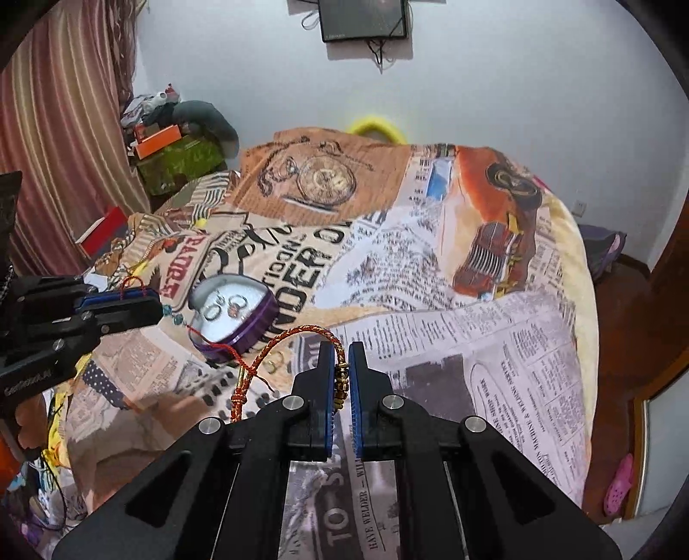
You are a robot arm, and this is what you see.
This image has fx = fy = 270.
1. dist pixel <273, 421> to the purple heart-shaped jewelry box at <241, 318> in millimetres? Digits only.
208
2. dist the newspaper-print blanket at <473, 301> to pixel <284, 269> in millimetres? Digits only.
225
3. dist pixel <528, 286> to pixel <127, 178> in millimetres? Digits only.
2024
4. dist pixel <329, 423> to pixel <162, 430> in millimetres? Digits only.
181
